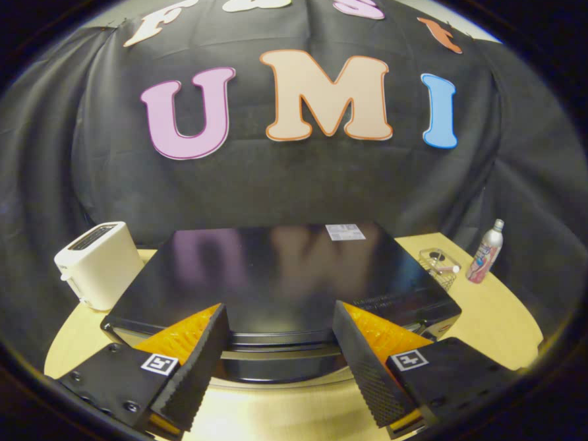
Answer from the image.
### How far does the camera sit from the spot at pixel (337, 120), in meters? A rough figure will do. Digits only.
0.52

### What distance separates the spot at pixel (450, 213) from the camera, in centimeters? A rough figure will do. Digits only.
69

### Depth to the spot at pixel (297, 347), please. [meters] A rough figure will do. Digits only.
0.13

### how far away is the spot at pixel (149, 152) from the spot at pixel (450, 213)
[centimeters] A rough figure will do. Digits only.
107

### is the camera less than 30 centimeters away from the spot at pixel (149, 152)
No

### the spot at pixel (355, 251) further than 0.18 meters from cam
Yes

